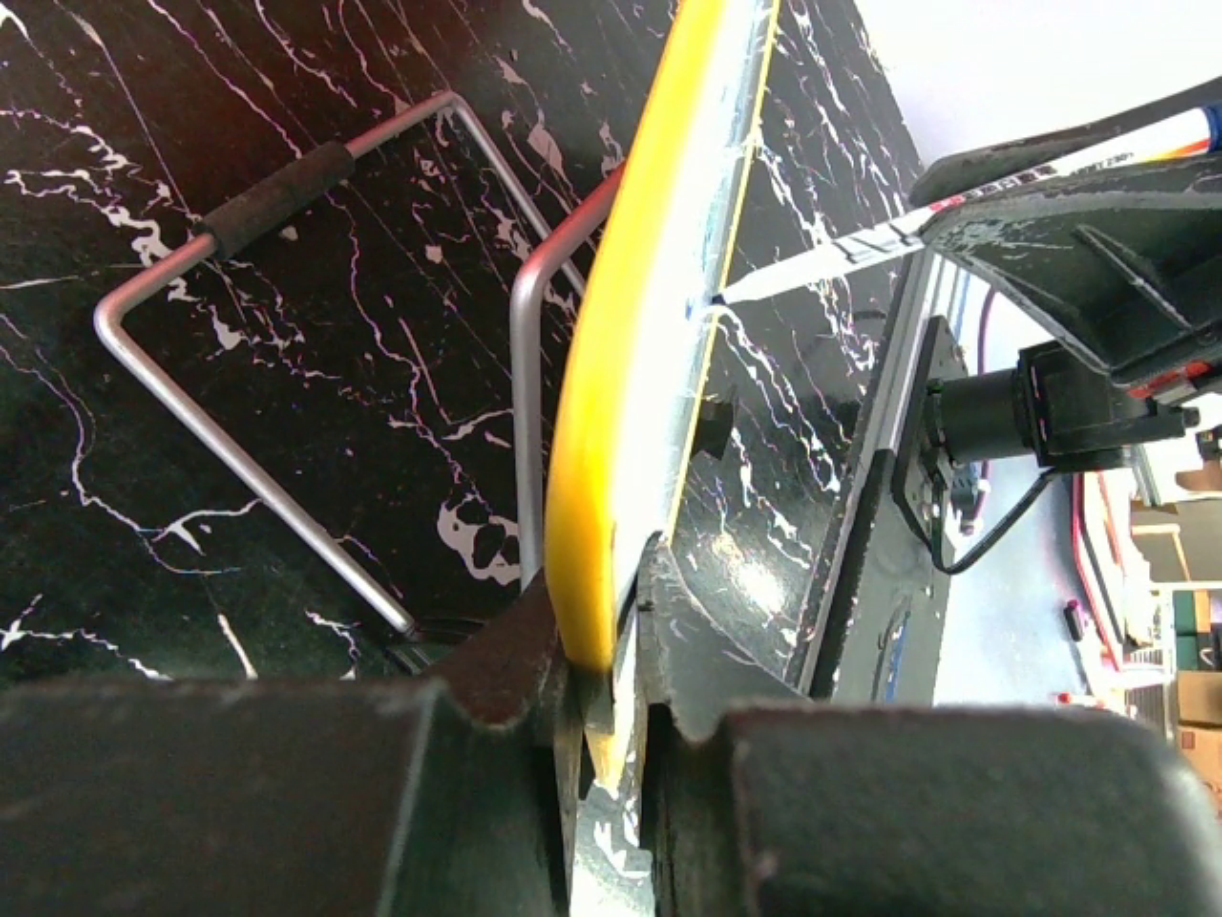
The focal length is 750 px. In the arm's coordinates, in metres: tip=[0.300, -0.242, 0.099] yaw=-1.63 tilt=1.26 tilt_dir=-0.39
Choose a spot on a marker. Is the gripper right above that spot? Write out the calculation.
Marker: at (1186, 134)
Spot straight below the gripper: (372, 587)
Gap right in the image ~ 0.104 m
Gap up in the image ~ 0.107 m
Image right, in the arm's axes = (cos(yaw), sin(yaw)) = (cos(-1.63), sin(-1.63)) = (-0.059, -0.998)
Image up, in the arm's axes = (-sin(yaw), cos(yaw)) = (0.998, -0.059)
Move = gap right * image right + gap up * image up = 0.104 * (-0.059, -0.998) + 0.107 * (0.998, -0.059) = (0.101, -0.110) m
Target = tip + move = (0.300, -0.242) + (0.101, -0.110) = (0.401, -0.352) m
Distance to move = sqrt(0.101**2 + (-0.110)**2) = 0.149 m
Lined up (within 0.02 m)? 0.149 >= 0.02, so no
